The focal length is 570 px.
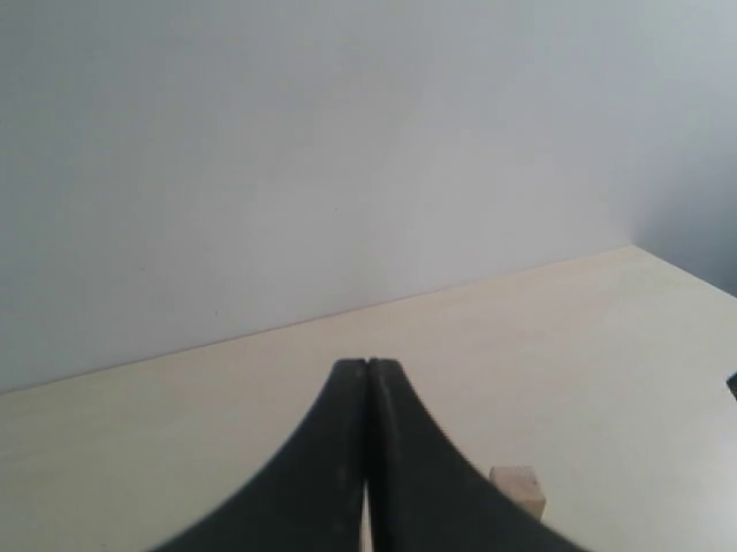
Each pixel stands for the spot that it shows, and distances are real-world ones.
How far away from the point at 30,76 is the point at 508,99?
0.538 metres

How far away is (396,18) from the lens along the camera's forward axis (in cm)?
61.3

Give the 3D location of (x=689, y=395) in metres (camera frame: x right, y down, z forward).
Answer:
(0.391, 0.176, 0.694)

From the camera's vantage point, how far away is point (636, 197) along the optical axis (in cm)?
98.2

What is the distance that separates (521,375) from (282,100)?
1.414 ft

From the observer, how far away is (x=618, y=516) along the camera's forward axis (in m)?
0.531

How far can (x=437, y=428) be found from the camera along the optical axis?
0.088m

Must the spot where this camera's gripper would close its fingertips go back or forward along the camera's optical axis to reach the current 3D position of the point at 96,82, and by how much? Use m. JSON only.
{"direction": "forward", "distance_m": 0.389}

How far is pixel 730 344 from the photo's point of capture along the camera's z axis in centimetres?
79.6

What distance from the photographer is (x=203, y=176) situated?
0.599 metres

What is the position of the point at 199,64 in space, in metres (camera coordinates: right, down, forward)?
(-0.158, -0.176, 0.542)

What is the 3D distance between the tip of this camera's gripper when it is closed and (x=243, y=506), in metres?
0.056

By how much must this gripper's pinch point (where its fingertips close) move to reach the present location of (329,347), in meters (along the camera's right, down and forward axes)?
(-0.048, 0.093, 0.602)

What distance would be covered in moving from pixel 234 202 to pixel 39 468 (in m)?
0.315

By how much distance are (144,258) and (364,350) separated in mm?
287

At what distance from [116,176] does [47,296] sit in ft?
0.479

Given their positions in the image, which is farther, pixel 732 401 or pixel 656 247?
pixel 656 247

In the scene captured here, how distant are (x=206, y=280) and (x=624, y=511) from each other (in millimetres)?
493

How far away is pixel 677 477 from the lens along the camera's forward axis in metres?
0.578

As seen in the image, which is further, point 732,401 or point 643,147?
point 643,147

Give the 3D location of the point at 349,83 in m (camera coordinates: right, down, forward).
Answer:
(-0.019, -0.184, 0.625)

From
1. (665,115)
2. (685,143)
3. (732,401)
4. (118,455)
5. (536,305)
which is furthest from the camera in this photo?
(685,143)

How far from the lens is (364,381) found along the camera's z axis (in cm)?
10.4

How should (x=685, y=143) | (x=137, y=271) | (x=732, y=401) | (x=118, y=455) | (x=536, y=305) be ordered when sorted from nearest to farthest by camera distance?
1. (x=118, y=455)
2. (x=137, y=271)
3. (x=732, y=401)
4. (x=536, y=305)
5. (x=685, y=143)

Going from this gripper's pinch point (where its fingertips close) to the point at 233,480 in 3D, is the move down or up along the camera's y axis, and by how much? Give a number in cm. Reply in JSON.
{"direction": "down", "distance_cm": 18.4}

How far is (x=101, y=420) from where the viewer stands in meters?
0.588

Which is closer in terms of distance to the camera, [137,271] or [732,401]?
[137,271]
